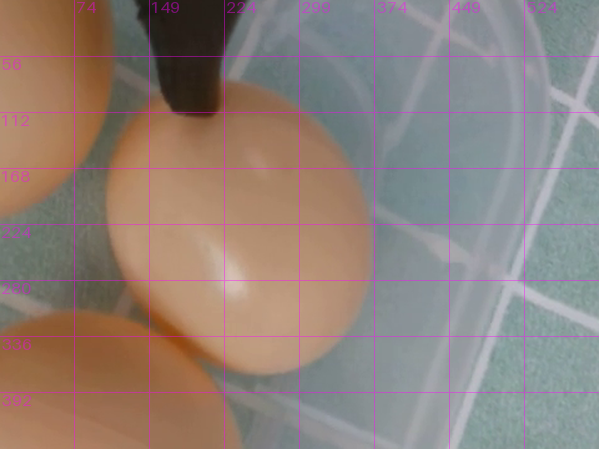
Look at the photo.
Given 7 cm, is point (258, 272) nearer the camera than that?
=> no
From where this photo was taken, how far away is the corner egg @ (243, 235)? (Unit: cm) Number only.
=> 12.0
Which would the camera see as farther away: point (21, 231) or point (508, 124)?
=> point (508, 124)
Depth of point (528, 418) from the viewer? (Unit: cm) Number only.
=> 18.1
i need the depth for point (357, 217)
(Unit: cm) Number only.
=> 13.3
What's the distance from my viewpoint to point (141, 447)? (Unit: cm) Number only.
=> 10.7
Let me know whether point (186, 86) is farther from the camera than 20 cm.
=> no
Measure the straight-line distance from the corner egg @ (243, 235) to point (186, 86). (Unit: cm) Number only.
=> 2.7
